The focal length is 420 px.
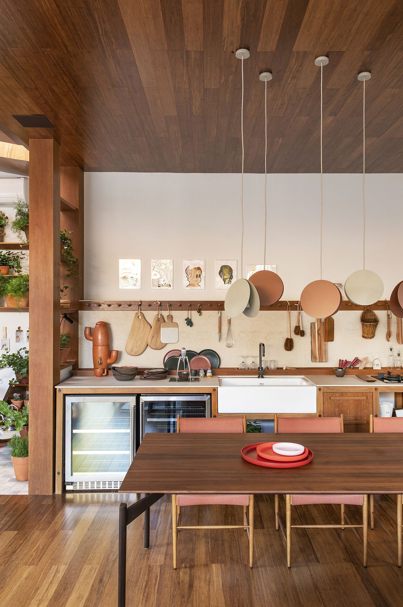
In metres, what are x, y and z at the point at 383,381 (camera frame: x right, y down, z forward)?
(1.80, 0.77, 4.12)

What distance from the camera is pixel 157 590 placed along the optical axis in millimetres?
2365

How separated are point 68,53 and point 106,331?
2668 millimetres

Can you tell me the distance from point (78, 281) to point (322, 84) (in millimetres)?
2989

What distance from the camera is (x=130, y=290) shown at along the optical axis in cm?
463

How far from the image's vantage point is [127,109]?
3.11 meters

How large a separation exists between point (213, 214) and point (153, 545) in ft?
10.7

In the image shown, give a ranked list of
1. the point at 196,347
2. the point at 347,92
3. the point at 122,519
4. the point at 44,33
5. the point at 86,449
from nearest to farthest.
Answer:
the point at 122,519 → the point at 44,33 → the point at 347,92 → the point at 86,449 → the point at 196,347

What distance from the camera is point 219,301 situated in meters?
4.59

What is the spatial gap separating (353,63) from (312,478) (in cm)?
240

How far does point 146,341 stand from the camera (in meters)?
4.54

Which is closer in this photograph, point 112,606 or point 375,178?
point 112,606

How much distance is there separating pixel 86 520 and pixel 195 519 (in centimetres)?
83

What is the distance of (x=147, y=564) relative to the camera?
2.61 m

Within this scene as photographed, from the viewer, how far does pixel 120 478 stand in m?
3.73

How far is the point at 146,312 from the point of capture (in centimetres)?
457

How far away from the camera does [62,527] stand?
10.1ft

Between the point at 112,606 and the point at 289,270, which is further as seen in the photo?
the point at 289,270

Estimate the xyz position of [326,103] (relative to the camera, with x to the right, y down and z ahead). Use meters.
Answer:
(0.91, -1.46, 3.02)

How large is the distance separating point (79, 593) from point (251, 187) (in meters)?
3.95

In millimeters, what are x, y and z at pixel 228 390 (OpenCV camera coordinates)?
(246, 800, 3830)

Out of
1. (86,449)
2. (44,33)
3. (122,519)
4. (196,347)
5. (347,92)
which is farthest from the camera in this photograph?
(196,347)

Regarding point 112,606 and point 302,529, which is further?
point 302,529
